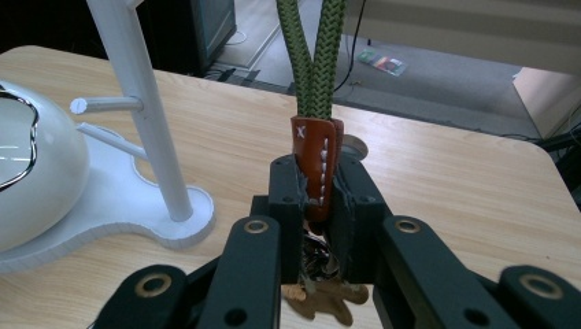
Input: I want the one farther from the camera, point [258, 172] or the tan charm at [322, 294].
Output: Probably point [258, 172].
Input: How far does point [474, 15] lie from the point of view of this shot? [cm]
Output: I'd estimate 116.1 centimeters.
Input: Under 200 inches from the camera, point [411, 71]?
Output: Yes
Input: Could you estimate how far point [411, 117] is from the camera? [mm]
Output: Depth: 1547 millimeters.
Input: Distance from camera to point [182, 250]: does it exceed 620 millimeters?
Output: No
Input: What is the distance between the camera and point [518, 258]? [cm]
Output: 26.8 centimeters or so.
